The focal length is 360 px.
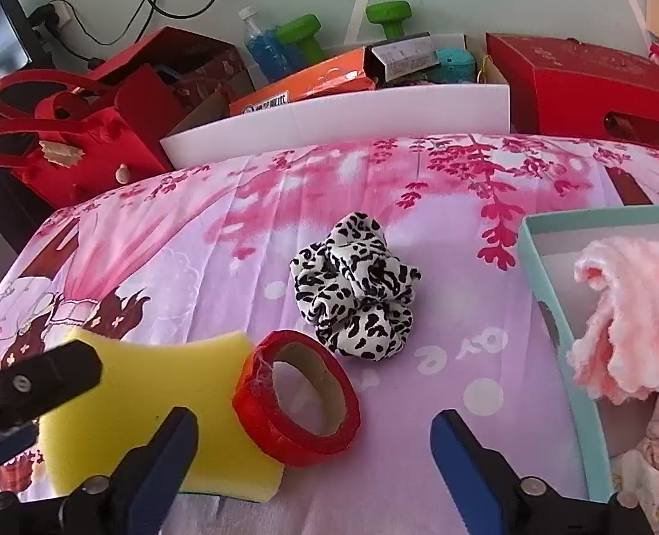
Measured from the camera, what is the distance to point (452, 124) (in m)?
0.326

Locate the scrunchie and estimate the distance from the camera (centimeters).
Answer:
[358, 293], 15.5 centimeters

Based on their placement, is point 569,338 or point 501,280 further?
point 501,280

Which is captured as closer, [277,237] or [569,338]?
[569,338]

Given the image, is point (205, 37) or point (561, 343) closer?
point (561, 343)

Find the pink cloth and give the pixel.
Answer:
(658,323)

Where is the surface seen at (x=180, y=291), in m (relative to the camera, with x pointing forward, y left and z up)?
(0.237, 0.104, -0.015)

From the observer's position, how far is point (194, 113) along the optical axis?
0.479m

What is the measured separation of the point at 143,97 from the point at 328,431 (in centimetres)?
44.2

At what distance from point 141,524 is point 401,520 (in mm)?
99

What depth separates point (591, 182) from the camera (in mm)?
221

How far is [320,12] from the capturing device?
52.1cm

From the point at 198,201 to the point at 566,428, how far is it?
331mm

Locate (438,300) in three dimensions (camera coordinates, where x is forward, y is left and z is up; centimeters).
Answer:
(18.5, -5.8, -1.6)

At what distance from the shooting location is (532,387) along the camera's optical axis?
13.8 cm

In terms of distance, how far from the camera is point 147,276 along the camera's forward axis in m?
0.262

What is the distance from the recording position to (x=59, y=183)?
456mm

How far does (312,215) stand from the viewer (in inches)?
10.24

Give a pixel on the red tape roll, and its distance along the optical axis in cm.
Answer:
[299,399], 16.2 cm

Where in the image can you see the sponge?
[152, 387]

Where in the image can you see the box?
(540, 276)

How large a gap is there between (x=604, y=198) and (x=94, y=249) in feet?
1.520
